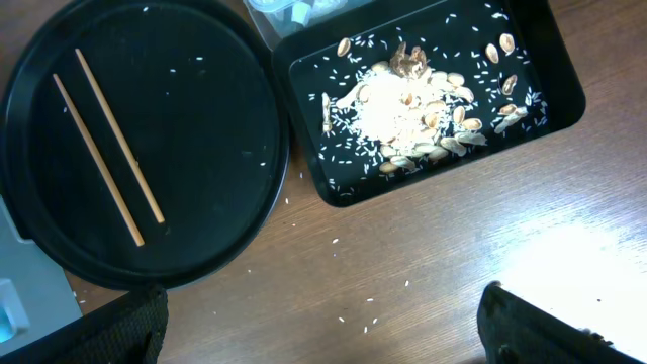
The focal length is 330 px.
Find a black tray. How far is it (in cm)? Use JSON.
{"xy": [414, 19], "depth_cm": 36.2}
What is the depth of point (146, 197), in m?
0.40
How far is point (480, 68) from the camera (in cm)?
35.3
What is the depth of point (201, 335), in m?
0.39
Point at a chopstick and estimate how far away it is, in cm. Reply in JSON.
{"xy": [91, 145], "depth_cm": 40.7}
